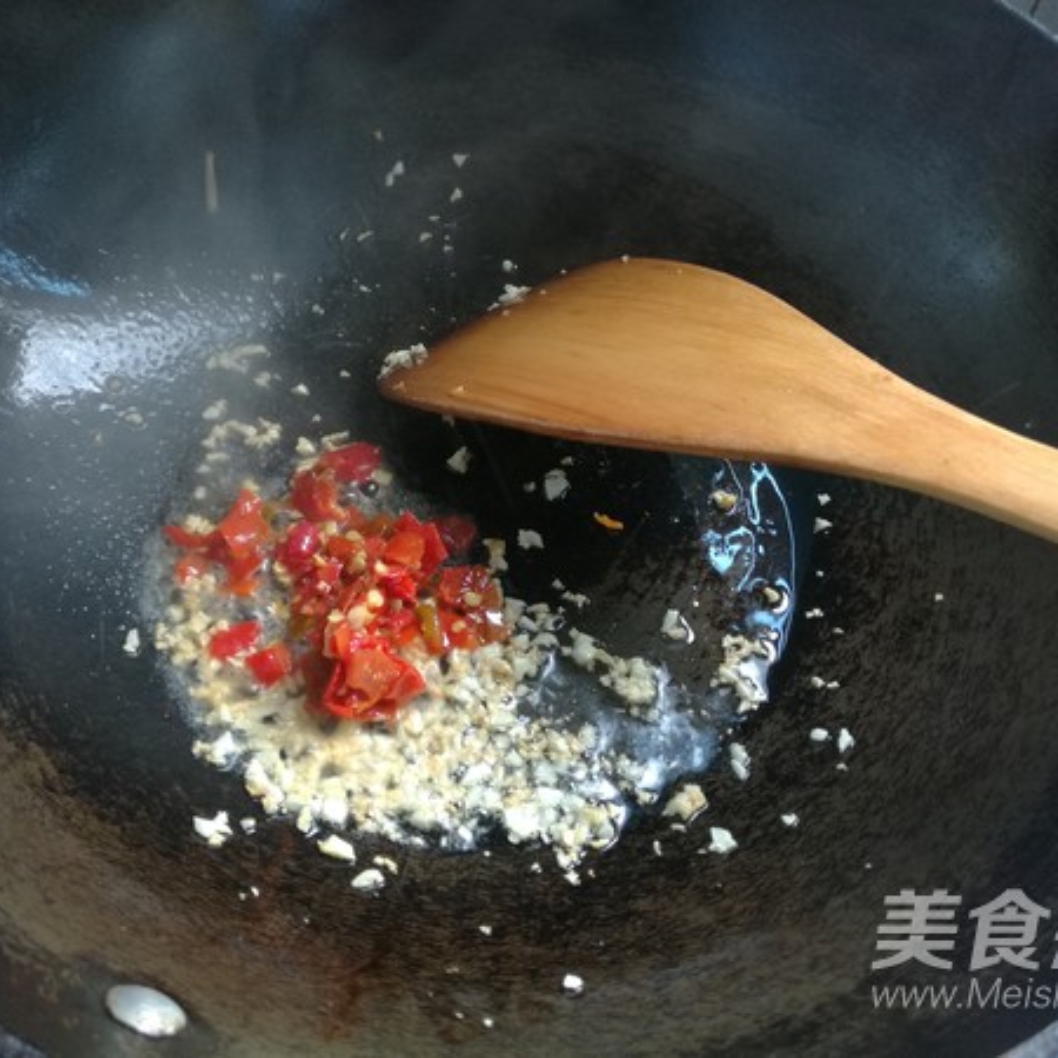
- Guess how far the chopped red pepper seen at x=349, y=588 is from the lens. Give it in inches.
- 16.2 in
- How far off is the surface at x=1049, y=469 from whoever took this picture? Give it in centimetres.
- 35.8 cm
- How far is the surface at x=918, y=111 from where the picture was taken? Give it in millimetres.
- 430 mm
